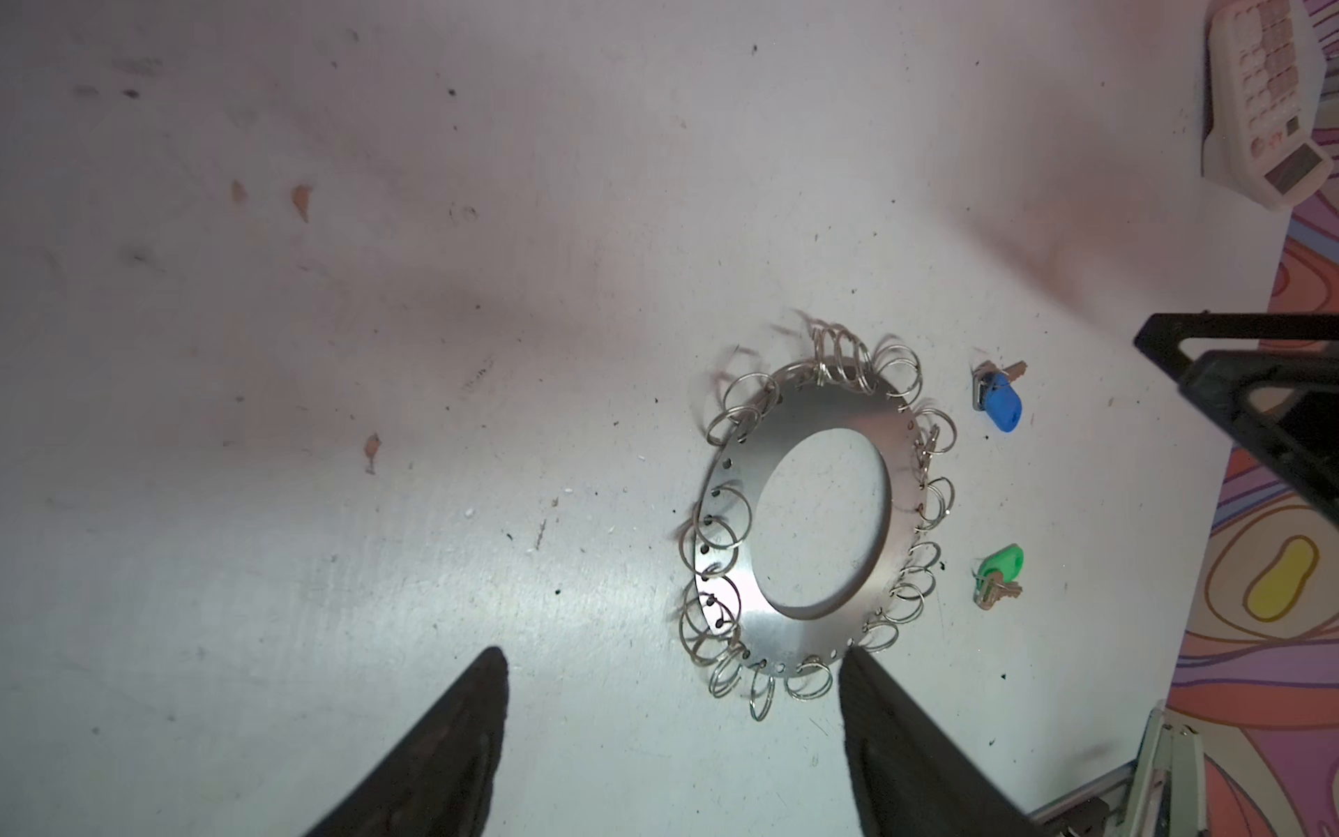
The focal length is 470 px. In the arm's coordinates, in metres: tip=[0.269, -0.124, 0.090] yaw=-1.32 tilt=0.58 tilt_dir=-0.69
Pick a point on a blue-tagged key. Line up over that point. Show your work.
Blue-tagged key: pixel (997, 399)
Where the gripper would land: (560, 537)
Error right in the picture: about 0.251 m
Error up in the picture: about 0.034 m
Picture right, in the arm's axes = (cos(yaw), sin(yaw)) = (cos(-1.32), sin(-1.32)) = (0.248, -0.969)
Picture up, in the arm's axes = (-sin(yaw), cos(yaw)) = (0.969, 0.248)
Move = error right * picture right + error up * picture up = 0.251 * (0.248, -0.969) + 0.034 * (0.969, 0.248) = (0.095, -0.235) m
Target = tip + move = (0.269, -0.124) + (0.095, -0.235) = (0.364, -0.359) m
Length of the move = sqrt(0.095^2 + (-0.235)^2) = 0.253 m
Already lined up (within 0.02 m)? 0.253 >= 0.02, so no
